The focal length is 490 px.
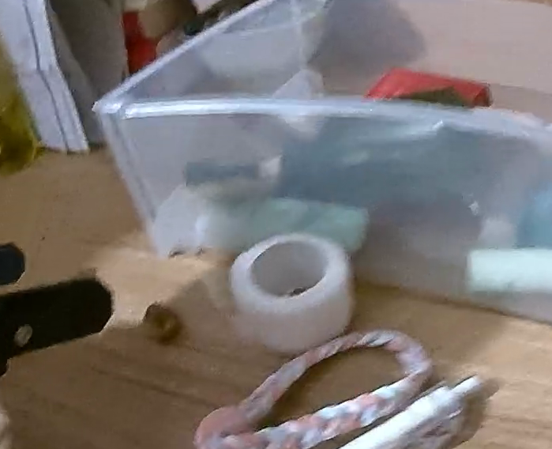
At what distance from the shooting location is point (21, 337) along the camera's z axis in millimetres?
126

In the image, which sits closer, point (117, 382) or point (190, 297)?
point (117, 382)

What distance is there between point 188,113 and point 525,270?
119 mm

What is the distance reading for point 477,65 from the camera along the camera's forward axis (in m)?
0.25

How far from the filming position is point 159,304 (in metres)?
0.18

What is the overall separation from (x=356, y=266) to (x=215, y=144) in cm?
6.8

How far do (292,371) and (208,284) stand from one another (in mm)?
65

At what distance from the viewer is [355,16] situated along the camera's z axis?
0.27 m

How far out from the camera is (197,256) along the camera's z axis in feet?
0.70

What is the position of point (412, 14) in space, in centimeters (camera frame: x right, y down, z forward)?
(7.0, -12.1, 25.0)

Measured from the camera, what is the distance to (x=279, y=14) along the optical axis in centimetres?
26.6

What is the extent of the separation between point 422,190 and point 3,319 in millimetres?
126

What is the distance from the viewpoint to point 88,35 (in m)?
0.30

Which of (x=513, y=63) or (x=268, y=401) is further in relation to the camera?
(x=513, y=63)

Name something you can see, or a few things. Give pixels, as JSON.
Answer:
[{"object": "white tape roll", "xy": [291, 291]}]

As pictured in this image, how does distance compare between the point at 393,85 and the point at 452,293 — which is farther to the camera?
the point at 393,85

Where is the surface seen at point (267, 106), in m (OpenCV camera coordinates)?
(-0.003, -0.035, 0.142)

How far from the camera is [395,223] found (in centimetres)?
15.5
